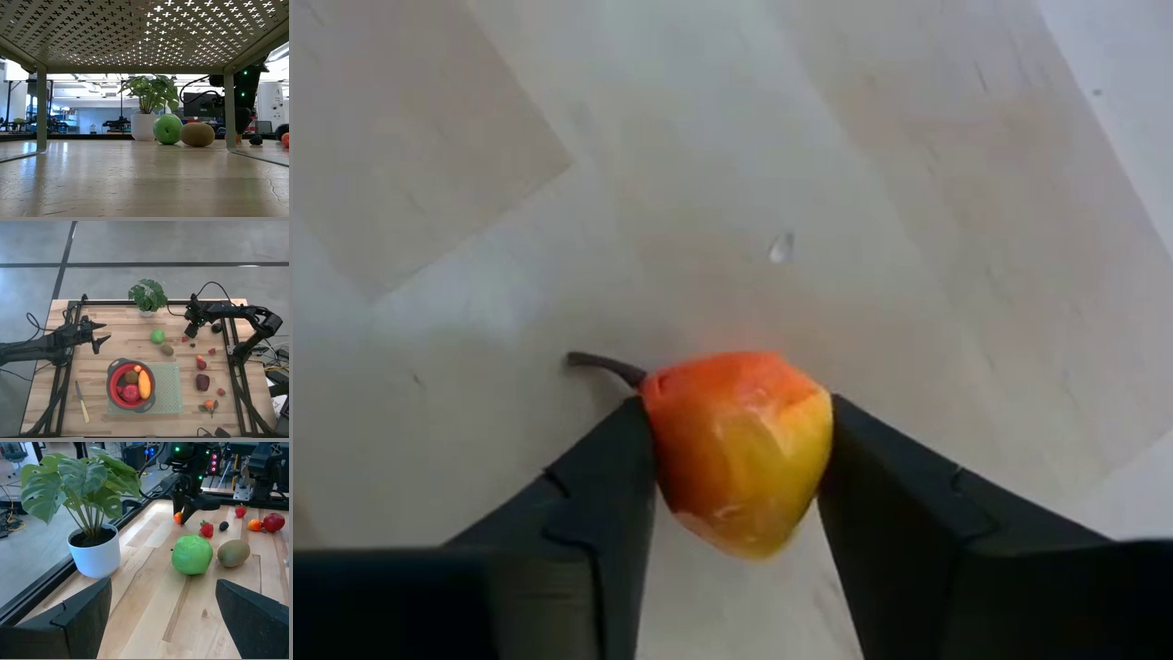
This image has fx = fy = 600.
Is the separation between the small orange-red fruit at pixel (739, 450) and the camera under 41mm? Return a boolean. False
Is the separation between the point at (798, 297) and the camera under 200mm? Return a boolean. True
Is the separation between the point at (707, 165) and the camera under 210mm? Return a boolean. True
Is the separation between the point at (472, 122) and the camera under 50mm? Return a boolean. False
Is the separation between the point at (870, 585) and the camera under 100mm? Return a boolean. True
Is the separation between the point at (1134, 160) and the camera under 100mm? Return a boolean. False
